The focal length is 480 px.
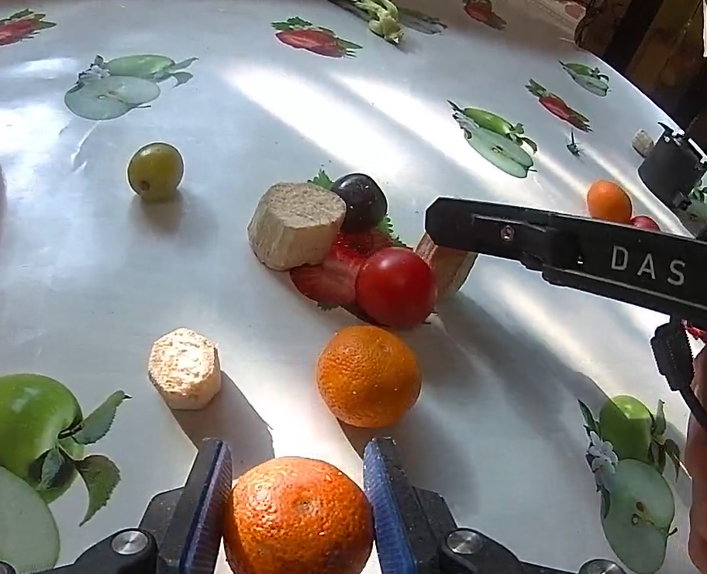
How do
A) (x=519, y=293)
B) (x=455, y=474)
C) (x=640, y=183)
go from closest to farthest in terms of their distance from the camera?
(x=455, y=474) < (x=519, y=293) < (x=640, y=183)

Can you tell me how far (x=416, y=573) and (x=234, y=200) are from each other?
0.616 ft

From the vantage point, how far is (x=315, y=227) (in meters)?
0.184

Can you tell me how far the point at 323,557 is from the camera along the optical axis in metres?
0.089

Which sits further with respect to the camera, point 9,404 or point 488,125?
point 488,125

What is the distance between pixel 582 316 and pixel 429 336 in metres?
0.105

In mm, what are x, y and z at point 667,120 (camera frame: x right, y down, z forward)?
(412, -222, 496)

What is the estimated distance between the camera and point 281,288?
0.641 ft

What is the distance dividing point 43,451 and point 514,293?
8.71 inches

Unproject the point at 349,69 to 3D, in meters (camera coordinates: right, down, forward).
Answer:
(0.000, -0.171, 0.349)

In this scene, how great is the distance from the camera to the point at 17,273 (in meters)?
0.162

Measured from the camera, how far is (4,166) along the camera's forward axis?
196 mm

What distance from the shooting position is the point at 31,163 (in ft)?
0.662

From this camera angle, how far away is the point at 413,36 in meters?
0.456

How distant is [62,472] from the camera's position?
0.402 feet

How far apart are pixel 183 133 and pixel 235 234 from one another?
8.3cm

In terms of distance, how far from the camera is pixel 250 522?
92 mm

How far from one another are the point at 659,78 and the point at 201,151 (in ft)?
4.807

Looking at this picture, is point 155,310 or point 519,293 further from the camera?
point 519,293

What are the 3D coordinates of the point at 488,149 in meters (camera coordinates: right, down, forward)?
(0.100, -0.101, 0.329)

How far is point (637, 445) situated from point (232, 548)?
0.673 feet

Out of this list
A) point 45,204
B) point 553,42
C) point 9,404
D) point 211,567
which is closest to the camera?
point 211,567
